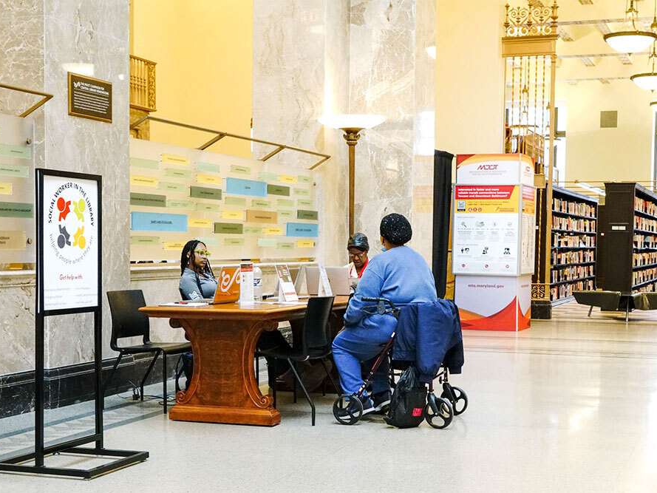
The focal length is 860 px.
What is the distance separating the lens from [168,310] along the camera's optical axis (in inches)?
208

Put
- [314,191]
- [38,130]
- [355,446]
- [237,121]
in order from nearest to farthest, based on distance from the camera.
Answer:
[355,446]
[38,130]
[314,191]
[237,121]

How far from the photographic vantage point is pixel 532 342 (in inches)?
394

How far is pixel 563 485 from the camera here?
3970 millimetres

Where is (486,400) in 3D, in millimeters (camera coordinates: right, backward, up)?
(1143, -6224, -1111)

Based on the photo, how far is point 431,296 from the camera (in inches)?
214

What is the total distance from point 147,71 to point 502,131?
6132mm

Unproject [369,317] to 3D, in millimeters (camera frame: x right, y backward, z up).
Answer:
(255, -5404, -445)

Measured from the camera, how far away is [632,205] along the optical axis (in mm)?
14908

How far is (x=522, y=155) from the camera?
11184mm

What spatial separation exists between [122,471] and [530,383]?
12.7 ft

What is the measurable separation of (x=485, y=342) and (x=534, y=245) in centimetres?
277

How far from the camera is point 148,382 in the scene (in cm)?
672

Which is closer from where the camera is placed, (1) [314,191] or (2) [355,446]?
(2) [355,446]

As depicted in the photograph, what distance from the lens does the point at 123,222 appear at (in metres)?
6.38

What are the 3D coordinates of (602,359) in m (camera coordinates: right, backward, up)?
(2.74, -8.61, -1.13)

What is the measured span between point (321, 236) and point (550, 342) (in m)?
2.98

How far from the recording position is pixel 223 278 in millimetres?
5622

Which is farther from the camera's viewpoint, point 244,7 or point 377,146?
point 244,7

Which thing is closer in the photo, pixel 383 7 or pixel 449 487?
pixel 449 487

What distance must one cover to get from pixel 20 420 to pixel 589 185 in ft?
79.3

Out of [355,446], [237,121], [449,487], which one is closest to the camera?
[449,487]

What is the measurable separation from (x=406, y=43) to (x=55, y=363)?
577 centimetres
